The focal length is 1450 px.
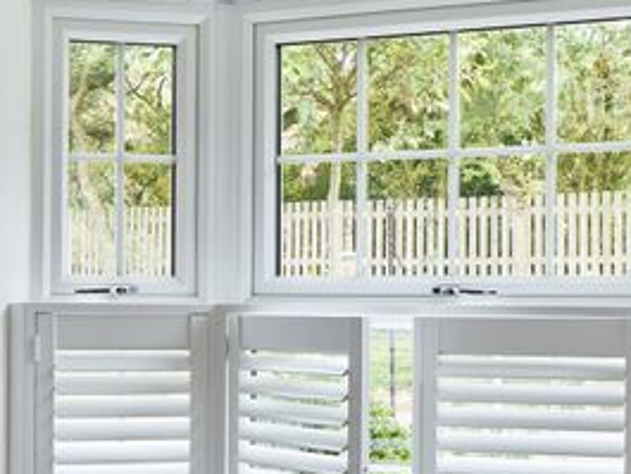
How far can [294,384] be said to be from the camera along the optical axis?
3.77 m

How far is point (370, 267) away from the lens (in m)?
3.93

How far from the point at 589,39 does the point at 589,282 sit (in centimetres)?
62

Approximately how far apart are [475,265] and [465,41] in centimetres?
59

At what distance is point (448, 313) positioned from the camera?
12.2 ft

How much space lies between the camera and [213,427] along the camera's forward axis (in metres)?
3.94

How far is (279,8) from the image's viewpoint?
13.2ft

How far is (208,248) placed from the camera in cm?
404

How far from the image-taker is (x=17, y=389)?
153 inches

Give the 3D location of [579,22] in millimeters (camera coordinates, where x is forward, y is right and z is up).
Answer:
(3783, 676, 546)

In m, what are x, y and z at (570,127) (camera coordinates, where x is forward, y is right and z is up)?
(3.76, 0.65, 0.28)

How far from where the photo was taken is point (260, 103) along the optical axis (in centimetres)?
405

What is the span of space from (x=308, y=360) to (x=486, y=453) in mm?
525

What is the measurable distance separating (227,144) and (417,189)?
0.55 m

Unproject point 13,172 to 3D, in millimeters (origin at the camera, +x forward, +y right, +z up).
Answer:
(3956, -823, 174)

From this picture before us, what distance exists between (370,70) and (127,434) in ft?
3.89

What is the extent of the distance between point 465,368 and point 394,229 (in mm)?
470

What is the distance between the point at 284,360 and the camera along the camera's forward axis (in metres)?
3.80
